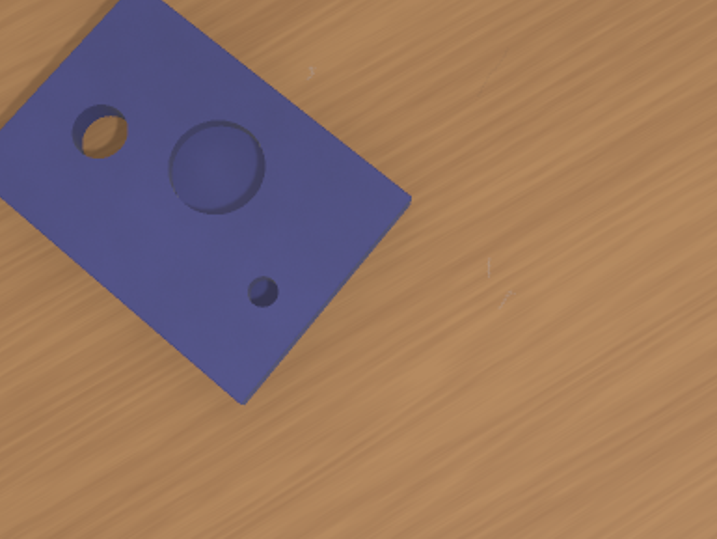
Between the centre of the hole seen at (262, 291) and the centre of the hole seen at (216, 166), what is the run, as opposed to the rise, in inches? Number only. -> 2
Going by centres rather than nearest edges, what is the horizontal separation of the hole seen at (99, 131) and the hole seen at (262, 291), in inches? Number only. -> 3
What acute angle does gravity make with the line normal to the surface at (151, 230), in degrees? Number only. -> 0
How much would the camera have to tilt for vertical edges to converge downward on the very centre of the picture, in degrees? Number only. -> 9
